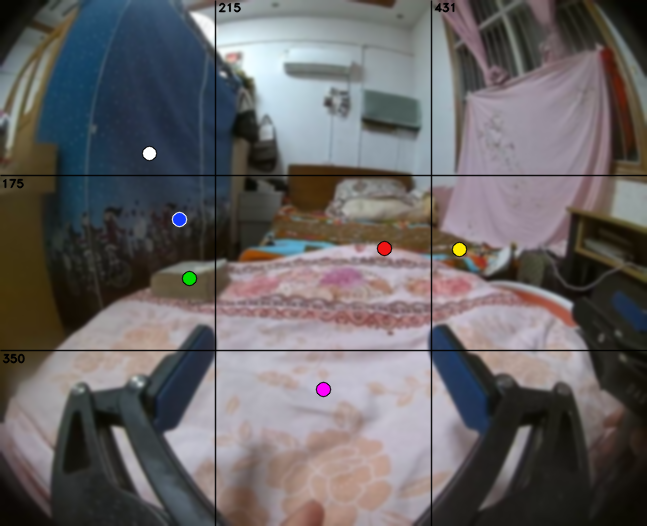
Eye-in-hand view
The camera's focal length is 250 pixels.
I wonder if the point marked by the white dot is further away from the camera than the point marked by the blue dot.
Nope

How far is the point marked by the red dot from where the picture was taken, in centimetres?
47.4

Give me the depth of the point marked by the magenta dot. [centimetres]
15.5

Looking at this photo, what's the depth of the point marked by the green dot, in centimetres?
28.3

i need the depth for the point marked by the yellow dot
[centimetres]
116.4

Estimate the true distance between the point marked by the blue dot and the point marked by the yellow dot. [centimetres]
139.1

